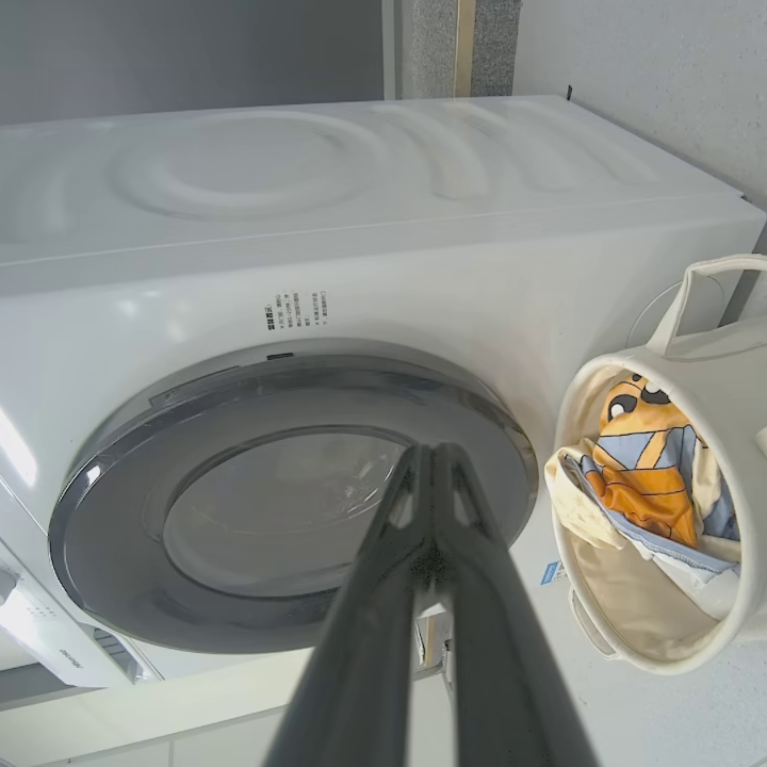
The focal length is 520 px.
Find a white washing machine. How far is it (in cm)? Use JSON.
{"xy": [123, 337], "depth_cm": 41.6}
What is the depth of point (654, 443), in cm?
46.5
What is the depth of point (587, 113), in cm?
80.4
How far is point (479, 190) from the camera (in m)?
0.521
